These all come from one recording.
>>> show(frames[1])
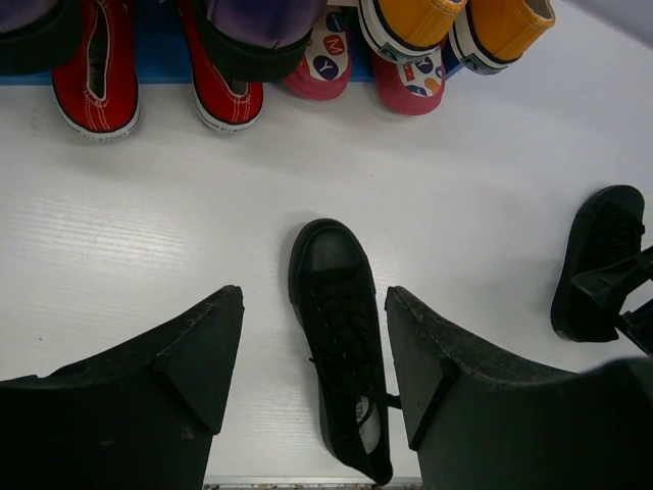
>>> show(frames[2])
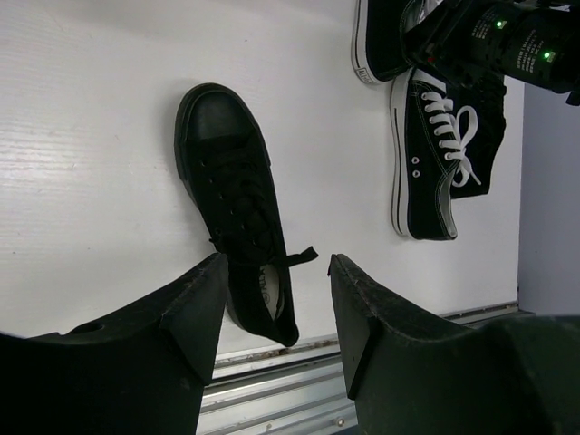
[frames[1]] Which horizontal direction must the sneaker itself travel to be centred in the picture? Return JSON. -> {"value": "right"}
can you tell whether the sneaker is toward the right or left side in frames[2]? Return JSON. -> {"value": "right"}
